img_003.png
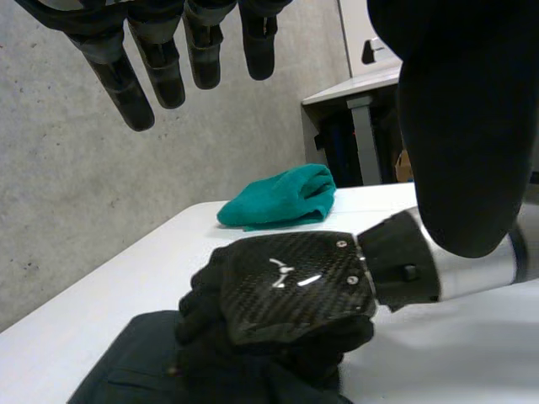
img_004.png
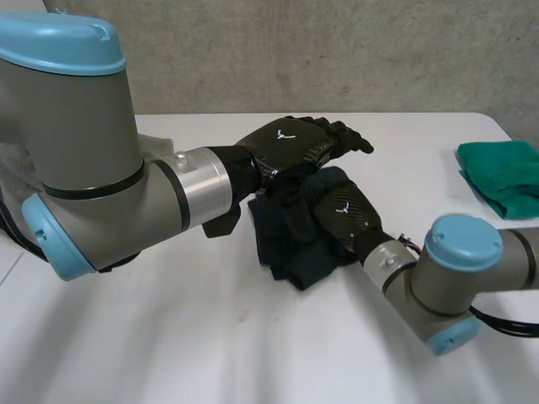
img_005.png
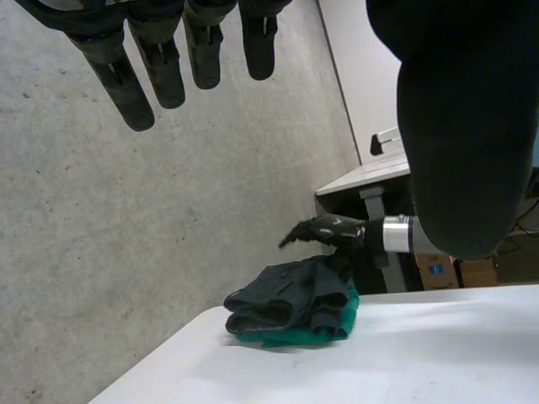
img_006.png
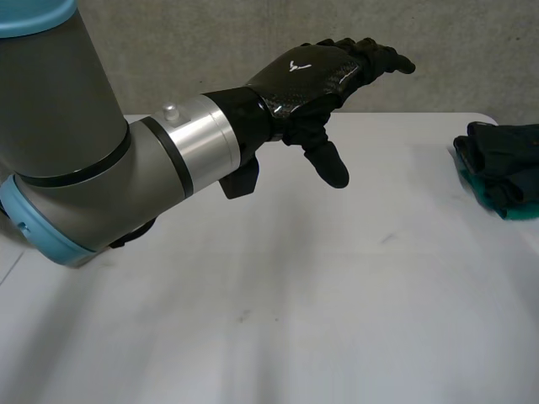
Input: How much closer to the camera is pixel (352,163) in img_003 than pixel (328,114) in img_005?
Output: 384 millimetres
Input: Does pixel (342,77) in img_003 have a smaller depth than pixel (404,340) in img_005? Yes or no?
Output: No
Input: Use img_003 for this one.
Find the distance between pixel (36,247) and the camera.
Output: Around 603 millimetres
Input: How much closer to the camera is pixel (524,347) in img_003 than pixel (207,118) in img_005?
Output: 836 millimetres
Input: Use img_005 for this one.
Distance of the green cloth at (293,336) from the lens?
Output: Around 577 millimetres
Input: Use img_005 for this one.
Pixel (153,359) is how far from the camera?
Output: Around 712 millimetres
